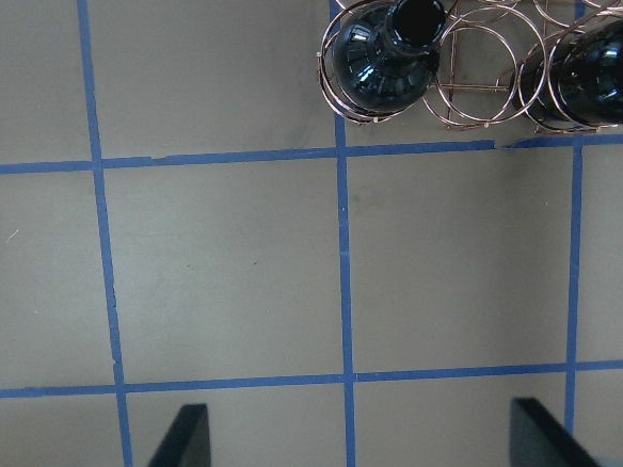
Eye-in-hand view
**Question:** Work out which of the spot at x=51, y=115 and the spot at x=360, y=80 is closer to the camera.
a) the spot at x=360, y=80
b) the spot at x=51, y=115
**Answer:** a

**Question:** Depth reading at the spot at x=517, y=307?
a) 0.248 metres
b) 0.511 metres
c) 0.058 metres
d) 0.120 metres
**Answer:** b

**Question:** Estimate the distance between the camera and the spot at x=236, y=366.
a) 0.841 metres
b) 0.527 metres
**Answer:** b

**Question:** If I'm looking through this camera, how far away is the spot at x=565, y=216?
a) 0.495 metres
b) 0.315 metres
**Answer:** a

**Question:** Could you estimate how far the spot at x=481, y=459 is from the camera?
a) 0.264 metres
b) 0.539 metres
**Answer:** b

